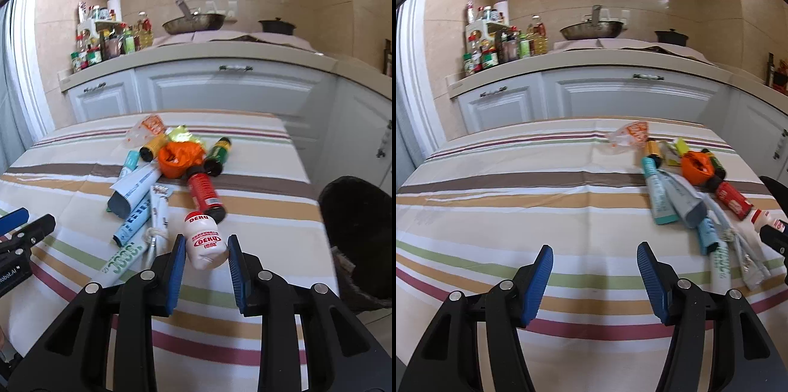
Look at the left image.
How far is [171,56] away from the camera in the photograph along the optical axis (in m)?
0.527

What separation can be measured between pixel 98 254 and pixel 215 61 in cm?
67.3

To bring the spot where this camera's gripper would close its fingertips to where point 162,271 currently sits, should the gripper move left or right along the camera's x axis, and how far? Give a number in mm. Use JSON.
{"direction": "left", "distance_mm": 26}

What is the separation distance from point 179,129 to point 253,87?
526 millimetres

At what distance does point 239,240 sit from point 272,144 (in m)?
0.181

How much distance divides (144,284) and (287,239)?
12.6 centimetres

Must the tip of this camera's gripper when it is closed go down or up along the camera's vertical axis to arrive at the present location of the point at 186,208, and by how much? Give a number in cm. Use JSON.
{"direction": "up", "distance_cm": 2.4}

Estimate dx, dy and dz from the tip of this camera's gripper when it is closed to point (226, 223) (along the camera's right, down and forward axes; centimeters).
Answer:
(1.9, -1.1, 3.7)

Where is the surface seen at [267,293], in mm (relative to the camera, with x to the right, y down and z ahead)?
(29, 41, 67)

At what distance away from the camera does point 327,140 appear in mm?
633

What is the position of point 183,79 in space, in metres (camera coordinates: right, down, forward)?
(-0.053, -0.437, 0.604)

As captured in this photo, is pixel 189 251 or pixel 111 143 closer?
pixel 189 251

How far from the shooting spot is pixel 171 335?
3.92 inches

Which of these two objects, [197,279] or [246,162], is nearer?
[197,279]

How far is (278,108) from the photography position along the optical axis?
0.623 meters

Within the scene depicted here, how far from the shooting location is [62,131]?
0.462 meters

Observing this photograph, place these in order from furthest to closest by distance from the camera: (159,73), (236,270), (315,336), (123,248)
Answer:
(159,73) > (123,248) > (236,270) > (315,336)

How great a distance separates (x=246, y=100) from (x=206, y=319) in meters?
0.711

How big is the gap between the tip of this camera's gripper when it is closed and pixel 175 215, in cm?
6.0

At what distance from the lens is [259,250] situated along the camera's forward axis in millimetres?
142

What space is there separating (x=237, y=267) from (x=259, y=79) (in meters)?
0.692

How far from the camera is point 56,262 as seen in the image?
14.3cm

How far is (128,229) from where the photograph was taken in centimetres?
15.1

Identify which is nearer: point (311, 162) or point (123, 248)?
point (123, 248)

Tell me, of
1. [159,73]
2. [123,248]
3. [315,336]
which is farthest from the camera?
[159,73]

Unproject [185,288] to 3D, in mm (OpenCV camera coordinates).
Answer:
(-8, 68, 125)

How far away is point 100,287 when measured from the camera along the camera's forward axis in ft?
0.220
